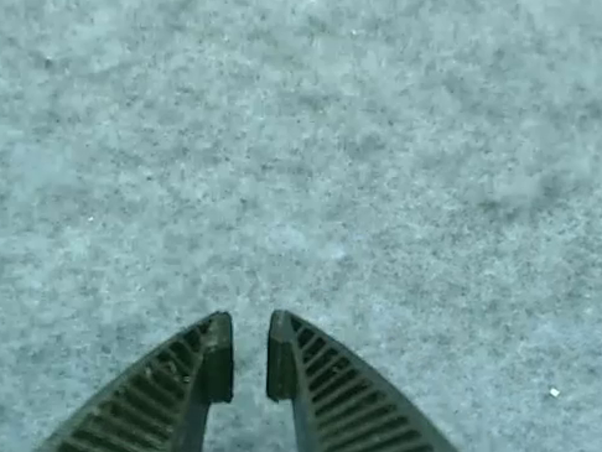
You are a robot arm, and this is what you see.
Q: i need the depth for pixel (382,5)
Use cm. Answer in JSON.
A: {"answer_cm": 16.6}
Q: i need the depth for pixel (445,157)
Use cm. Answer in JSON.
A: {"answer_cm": 15.9}
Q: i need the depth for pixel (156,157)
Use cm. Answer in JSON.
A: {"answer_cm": 15.5}
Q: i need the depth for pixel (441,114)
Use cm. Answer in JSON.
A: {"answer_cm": 16.1}
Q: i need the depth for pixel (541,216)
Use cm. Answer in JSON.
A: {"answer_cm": 15.7}
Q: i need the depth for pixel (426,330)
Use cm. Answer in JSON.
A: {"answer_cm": 14.9}
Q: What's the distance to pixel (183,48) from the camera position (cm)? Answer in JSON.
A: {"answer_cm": 16.1}
